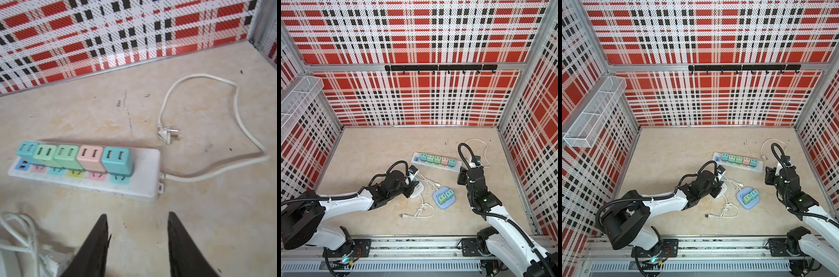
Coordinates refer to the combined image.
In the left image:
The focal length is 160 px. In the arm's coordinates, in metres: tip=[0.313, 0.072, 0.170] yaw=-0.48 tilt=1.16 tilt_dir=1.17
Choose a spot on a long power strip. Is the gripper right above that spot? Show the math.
Long power strip: pixel (145, 177)
Spot straight below the gripper: (157, 249)
Error right in the picture ~ -0.005 m
Error up in the picture ~ 0.085 m
Picture right, in the arm's axes = (cos(yaw), sin(yaw)) = (cos(-0.48), sin(-0.48)) = (0.887, -0.462)
Picture up, in the arm's axes = (-sin(yaw), cos(yaw)) = (0.462, 0.887)
Move = error right * picture right + error up * picture up = -0.005 * (0.887, -0.462) + 0.085 * (0.462, 0.887) = (0.035, 0.078) m
New position = tip + move = (0.313, 0.072) + (0.035, 0.078) = (0.348, 0.150) m
Distance to move = sqrt(0.035**2 + 0.078**2) = 0.085 m
Lined up (within 0.02 m)? 0.085 >= 0.02, so no
